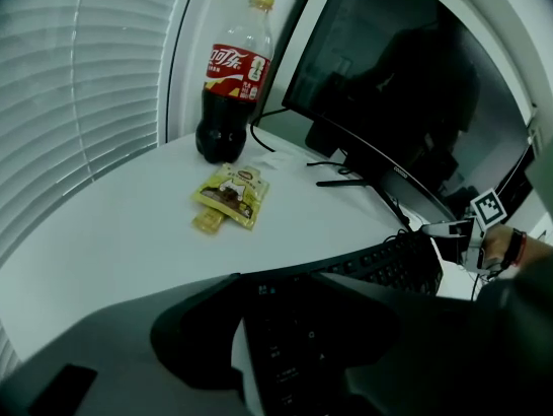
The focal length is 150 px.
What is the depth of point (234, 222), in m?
0.172
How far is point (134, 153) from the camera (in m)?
0.227
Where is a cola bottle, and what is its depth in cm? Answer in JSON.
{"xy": [240, 56], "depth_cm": 13.6}
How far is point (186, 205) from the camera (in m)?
0.164
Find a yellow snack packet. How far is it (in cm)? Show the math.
Pixel: (236, 193)
Endpoints: (211, 177), (260, 203)
Span in the image = √((260 - 211)² + (203 - 177)²) = 55 px
Actual span ≈ 7.4 cm
Depth = focal length · actual span / span in the image = 150 · 7.4 / 55 = 20.2 cm
